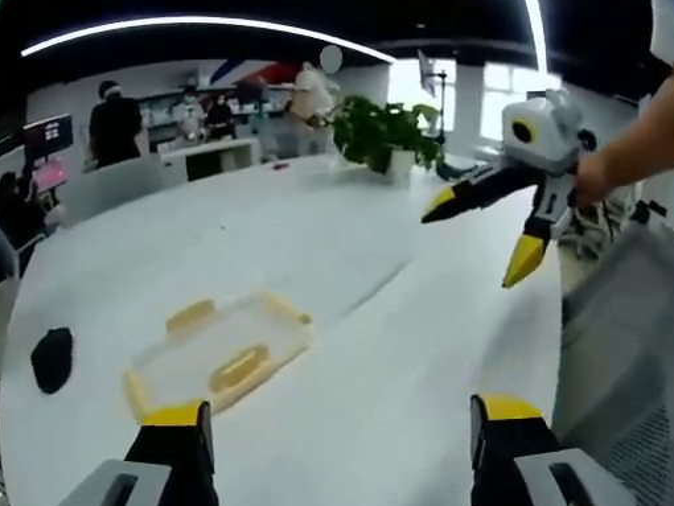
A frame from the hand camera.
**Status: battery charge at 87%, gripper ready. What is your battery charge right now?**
87%

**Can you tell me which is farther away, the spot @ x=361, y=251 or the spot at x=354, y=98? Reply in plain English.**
Ranking the spot @ x=361, y=251 and the spot at x=354, y=98 by depth, the farther comes out as the spot at x=354, y=98.

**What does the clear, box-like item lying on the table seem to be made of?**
Transparent plastic

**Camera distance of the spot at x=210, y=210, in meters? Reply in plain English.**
The spot at x=210, y=210 is at a depth of 0.640 meters.

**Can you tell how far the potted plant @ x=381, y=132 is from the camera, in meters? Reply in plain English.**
From the lens, the potted plant @ x=381, y=132 is about 0.754 meters away.

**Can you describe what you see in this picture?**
A white table in an office-like room holds a clear item with tan edges, a small black object and a leafy plant, while a hand holds a gripper with yellow tips on the right and several people are in the background.

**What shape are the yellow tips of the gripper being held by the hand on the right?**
They are tapered and come to a point.

